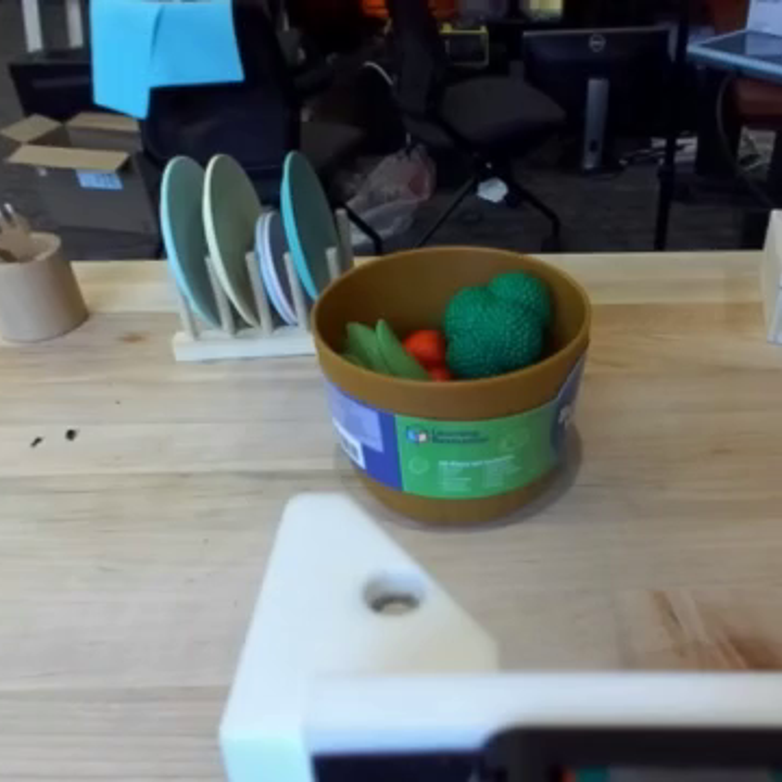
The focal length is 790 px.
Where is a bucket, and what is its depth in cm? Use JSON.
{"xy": [450, 444], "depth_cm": 36.3}
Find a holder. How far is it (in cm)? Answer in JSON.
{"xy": [31, 289], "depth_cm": 54.1}
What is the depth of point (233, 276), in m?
0.497
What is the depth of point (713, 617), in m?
0.360
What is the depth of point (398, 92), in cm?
234.4
